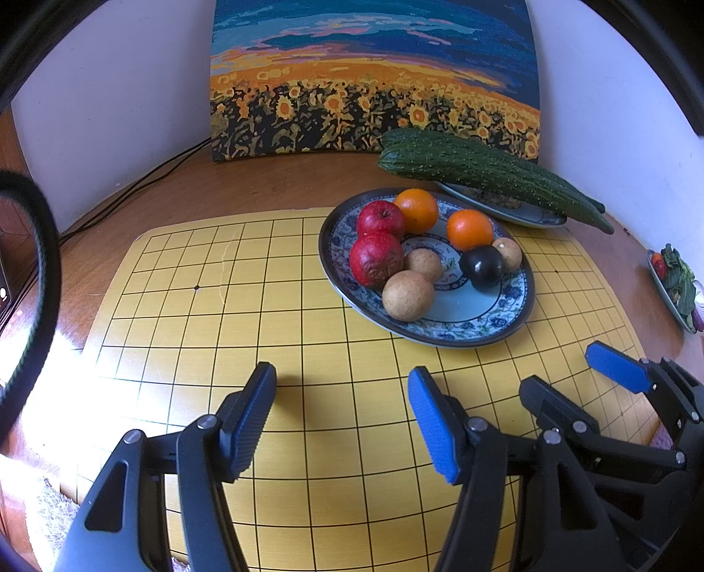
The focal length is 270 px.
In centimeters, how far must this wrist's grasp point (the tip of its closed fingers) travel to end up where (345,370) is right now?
0.3

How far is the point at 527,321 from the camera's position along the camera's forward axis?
5.81 inches

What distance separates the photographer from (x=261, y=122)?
0.282m

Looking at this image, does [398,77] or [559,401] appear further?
[398,77]

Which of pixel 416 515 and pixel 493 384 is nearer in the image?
pixel 416 515

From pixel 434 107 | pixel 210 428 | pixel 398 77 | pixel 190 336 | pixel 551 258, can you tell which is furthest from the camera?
pixel 434 107

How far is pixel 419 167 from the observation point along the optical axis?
0.653 feet

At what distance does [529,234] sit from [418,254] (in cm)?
16.3

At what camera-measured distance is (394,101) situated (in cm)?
27.4

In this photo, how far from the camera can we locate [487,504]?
0.135 feet

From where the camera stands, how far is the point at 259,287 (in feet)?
0.532

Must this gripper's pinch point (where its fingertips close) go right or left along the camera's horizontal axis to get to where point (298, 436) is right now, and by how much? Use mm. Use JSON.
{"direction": "left", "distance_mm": 18}

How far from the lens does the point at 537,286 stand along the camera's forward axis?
6.62 inches

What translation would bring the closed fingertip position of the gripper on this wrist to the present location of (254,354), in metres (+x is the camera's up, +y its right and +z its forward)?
(0.006, -0.044, 0.003)

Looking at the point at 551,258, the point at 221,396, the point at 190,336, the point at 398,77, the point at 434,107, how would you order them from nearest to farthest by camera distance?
the point at 221,396 < the point at 190,336 < the point at 551,258 < the point at 398,77 < the point at 434,107

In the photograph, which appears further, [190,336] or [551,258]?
[551,258]

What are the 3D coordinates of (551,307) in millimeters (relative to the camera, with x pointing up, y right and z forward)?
(-5, 158, 155)

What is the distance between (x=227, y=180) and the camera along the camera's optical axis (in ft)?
0.886

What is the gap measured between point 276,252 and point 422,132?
0.630 ft

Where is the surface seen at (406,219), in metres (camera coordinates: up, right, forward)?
(0.055, 0.045, 0.173)

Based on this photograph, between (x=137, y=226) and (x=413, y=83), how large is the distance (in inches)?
14.81

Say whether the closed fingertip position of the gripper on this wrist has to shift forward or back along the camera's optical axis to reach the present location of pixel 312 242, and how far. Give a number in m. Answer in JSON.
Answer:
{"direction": "forward", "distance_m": 0.058}

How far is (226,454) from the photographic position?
0.062 meters

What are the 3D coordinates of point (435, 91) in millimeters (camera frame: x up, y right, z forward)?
(280, 128, 263)

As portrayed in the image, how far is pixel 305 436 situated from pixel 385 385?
0.045 meters

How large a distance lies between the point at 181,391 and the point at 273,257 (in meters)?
0.105

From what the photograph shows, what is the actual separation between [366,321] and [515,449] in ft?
0.333
